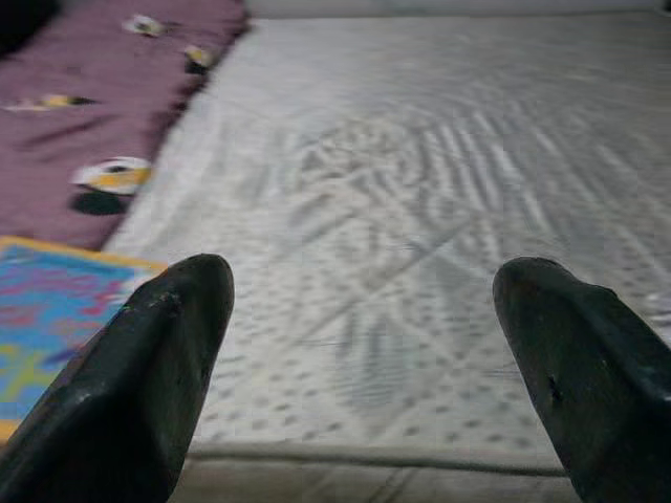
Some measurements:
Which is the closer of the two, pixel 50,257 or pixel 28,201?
pixel 50,257
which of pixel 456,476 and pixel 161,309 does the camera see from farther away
pixel 456,476
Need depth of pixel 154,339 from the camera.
6.2cm
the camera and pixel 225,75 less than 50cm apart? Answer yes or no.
no
